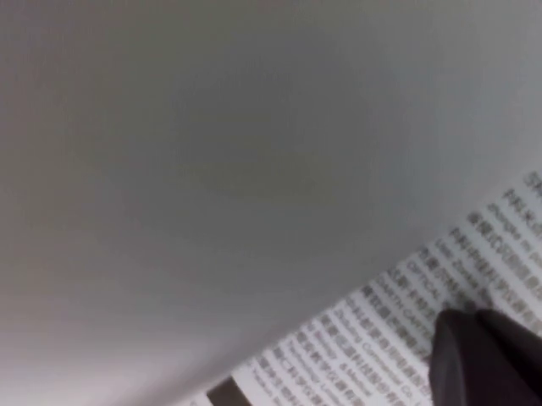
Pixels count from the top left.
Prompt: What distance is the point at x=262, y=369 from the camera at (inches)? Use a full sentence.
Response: In camera coordinates, the point at x=262, y=369 has a depth of 5.6 inches.

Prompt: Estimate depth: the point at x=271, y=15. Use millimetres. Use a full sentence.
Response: The point at x=271, y=15 sits 131 millimetres from the camera.

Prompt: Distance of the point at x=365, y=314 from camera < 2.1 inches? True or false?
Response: false

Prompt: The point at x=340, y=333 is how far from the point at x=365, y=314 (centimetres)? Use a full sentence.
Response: The point at x=365, y=314 and the point at x=340, y=333 sit about 0.9 centimetres from each other.

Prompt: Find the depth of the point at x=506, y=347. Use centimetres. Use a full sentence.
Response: From where the picture was taken, the point at x=506, y=347 is about 9.9 centimetres away.

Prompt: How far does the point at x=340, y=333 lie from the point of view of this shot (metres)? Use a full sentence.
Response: From the viewpoint of this photo, the point at x=340, y=333 is 0.136 metres away.

